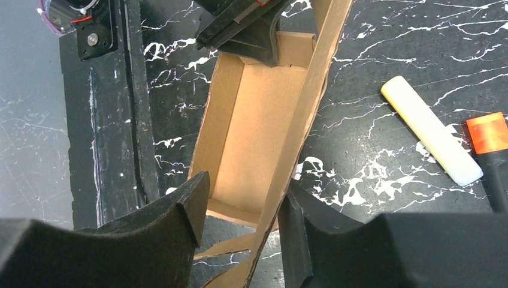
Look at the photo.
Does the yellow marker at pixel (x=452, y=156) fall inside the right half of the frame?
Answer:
yes
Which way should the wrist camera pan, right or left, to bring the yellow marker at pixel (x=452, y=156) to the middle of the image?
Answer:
right
